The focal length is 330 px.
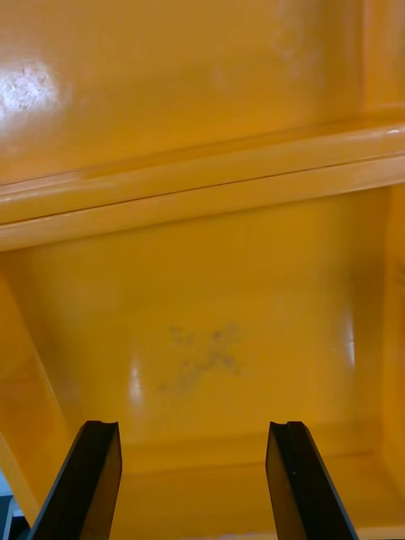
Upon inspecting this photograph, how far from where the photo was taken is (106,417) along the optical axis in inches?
12.42

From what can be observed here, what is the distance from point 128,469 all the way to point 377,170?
1.143 ft

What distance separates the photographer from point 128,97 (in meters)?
0.218

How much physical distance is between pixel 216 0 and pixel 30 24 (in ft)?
0.379

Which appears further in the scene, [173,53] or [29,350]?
[29,350]

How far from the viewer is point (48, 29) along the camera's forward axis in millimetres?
205

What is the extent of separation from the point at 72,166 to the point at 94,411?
0.729 feet

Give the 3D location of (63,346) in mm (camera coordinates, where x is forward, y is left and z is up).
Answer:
(289, 115, -67)

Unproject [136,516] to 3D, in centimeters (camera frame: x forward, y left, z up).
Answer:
(30.6, 5.5, -23.0)

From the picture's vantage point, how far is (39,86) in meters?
0.217

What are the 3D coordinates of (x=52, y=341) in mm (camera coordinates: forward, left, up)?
(288, 124, -62)

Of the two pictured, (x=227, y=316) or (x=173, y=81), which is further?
(x=227, y=316)

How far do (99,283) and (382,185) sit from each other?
0.206 meters

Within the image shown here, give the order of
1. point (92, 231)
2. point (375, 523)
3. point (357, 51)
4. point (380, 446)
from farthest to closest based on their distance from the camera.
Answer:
point (380, 446) → point (375, 523) → point (357, 51) → point (92, 231)

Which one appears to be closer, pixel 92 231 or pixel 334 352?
pixel 92 231

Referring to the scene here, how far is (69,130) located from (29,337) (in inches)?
6.90

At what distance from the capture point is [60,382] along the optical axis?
303 millimetres

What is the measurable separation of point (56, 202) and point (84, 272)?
0.092 m

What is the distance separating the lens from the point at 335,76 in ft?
0.691

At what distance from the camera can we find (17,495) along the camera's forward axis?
0.266m

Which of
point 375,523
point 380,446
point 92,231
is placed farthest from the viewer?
point 380,446

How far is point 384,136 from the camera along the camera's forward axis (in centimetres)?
16.2

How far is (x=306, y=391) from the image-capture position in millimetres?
299
